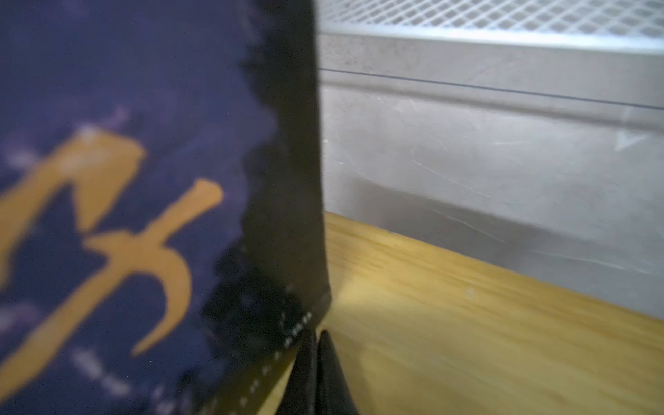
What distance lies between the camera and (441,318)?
102 mm

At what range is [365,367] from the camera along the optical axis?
94 mm

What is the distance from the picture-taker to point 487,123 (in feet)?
0.68

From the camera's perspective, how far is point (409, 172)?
0.28m

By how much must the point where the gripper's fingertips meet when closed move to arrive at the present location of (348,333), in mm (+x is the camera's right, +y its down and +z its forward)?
(15, 1, 7)

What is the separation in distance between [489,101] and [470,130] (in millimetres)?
28

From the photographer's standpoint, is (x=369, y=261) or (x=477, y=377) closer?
(x=477, y=377)

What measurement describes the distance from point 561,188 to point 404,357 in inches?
9.44

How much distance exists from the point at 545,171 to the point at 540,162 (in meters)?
0.01

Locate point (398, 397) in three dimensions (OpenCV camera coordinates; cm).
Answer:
(3.1, 6.6, 8.7)

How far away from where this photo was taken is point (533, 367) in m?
0.09

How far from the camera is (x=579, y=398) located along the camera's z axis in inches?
3.27

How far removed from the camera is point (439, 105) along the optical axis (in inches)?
8.49

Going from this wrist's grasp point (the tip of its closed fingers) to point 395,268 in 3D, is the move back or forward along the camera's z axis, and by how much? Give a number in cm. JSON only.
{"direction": "forward", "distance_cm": 2.3}

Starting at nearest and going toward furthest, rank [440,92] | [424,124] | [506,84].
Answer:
[506,84] → [440,92] → [424,124]

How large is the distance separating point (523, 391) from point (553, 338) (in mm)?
26

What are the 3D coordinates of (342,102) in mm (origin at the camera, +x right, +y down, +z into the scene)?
(28, -109, 257)

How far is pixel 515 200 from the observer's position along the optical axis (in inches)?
9.62

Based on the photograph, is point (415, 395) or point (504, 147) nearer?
point (415, 395)

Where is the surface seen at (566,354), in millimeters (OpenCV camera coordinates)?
(98, 53, 91)

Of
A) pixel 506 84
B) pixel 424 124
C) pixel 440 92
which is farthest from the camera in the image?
pixel 424 124

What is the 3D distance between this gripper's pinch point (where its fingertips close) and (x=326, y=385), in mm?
30

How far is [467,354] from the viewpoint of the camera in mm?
93

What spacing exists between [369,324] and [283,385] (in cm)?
4.1

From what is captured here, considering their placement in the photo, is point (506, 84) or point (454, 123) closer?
point (506, 84)

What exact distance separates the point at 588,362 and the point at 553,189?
0.631 ft
